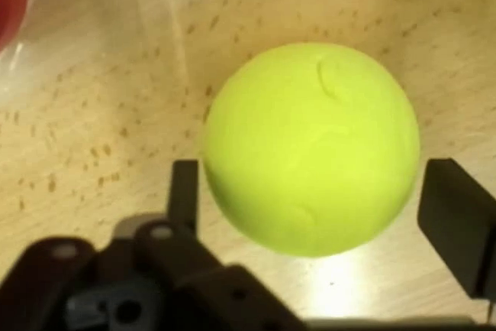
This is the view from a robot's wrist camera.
teleop here, will the green ball near 310,128 fit between the pads at 0.04 metres open?
no
Find the distance between the green ball near 310,128 and the camera. Roughly is fine. Use a full sentence.
From the lens, the green ball near 310,128 is about 0.14 metres away.
